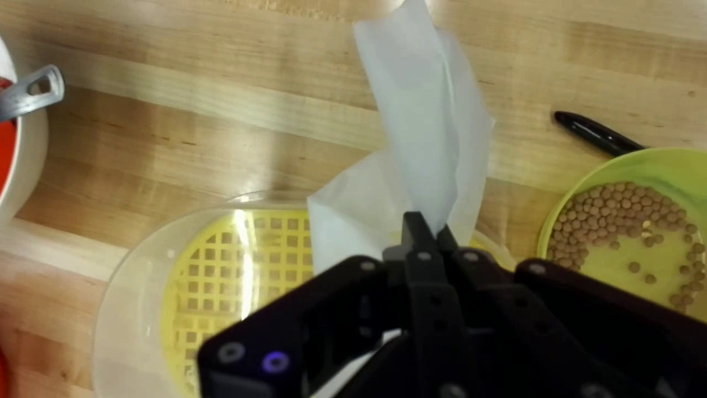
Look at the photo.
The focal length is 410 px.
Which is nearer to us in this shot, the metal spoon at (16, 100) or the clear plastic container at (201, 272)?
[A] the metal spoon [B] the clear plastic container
[A] the metal spoon
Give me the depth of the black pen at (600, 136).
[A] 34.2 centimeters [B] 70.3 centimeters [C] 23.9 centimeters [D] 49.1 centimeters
[C] 23.9 centimeters
